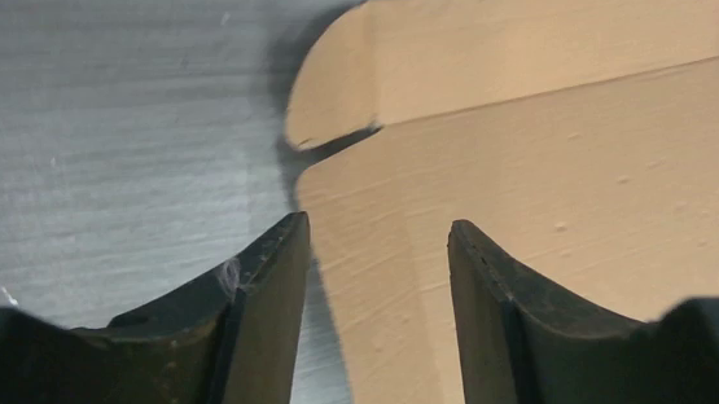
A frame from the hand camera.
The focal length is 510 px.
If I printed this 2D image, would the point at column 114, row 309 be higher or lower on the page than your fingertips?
The point at column 114, row 309 is lower in the 2D image.
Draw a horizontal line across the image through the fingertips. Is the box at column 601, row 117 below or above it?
In the image, the box at column 601, row 117 is above the fingertips.
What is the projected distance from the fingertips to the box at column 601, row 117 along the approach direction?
Along the tool axis, the box at column 601, row 117 sits beyond the tool tip by 0.127 metres.
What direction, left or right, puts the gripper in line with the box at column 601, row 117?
Aligning the TCP with the box at column 601, row 117 requires a shift to the right.
